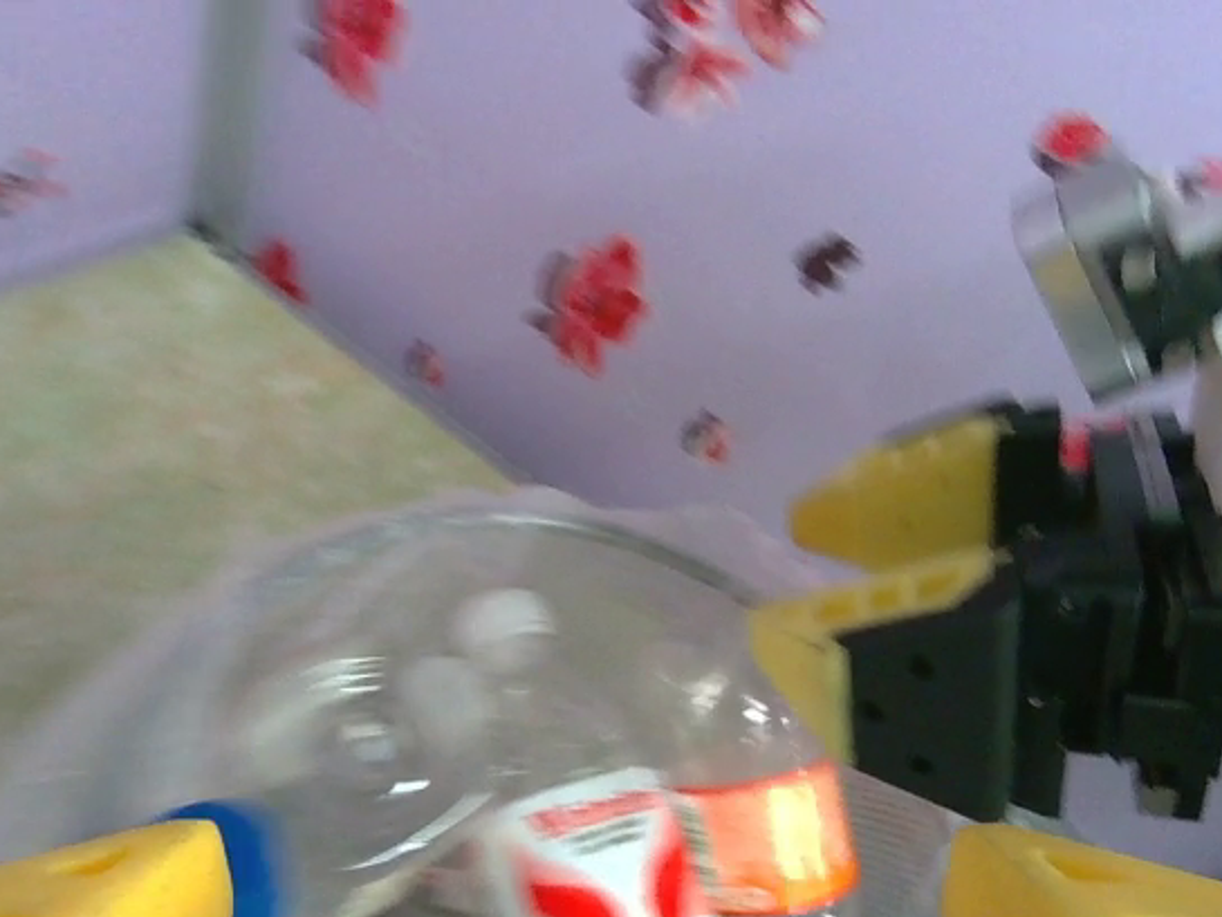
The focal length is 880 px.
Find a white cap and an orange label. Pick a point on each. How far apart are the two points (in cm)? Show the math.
White cap: at (501, 626), depth ≈ 29.3 cm
Orange label: at (770, 839), depth ≈ 27.1 cm
Gap in the image plane ≈ 10.6 cm
Depth gap = 29.3 - 27.1 = 2.2 cm
Straight-line distance = sqrt(gap in the image plane^2 + depth gap^2) = sqrt(10.6^2 + 2.2^2) = 10.8 cm
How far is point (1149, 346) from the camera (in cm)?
16.7
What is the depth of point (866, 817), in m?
0.299
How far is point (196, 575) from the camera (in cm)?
55.5
